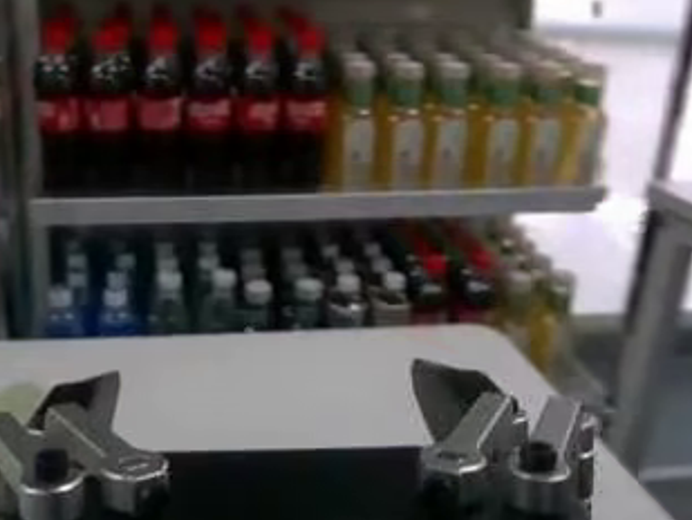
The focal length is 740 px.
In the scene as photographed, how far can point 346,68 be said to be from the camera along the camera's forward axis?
1076 millimetres

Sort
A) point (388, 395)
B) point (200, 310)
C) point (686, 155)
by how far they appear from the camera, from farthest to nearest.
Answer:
point (686, 155), point (200, 310), point (388, 395)

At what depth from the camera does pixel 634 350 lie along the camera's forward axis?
3.737 feet

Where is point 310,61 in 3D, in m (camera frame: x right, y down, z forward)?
(-0.054, -0.283, 1.048)

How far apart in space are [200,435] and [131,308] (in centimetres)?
70.6

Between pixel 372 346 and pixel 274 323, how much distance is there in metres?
0.629

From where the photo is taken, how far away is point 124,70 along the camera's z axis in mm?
995

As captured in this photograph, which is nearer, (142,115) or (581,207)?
(142,115)

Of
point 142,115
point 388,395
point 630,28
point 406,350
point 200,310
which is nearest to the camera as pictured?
point 388,395

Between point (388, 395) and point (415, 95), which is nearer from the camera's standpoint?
point (388, 395)

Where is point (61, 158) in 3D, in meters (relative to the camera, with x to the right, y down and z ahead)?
(-0.405, -0.145, 1.009)

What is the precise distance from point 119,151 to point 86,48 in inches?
7.10

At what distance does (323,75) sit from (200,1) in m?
0.335

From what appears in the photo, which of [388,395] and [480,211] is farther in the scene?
[480,211]

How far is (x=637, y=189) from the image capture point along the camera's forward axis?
1.942 m

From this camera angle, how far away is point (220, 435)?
1.497ft

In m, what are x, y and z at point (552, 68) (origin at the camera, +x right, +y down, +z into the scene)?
(0.310, -0.294, 1.169)

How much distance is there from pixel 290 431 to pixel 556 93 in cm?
86.2

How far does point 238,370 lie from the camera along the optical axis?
524 millimetres

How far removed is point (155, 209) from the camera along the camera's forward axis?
3.418 feet

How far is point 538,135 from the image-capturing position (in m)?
1.171

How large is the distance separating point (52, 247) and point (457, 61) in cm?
72.7

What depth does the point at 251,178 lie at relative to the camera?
1.094 metres
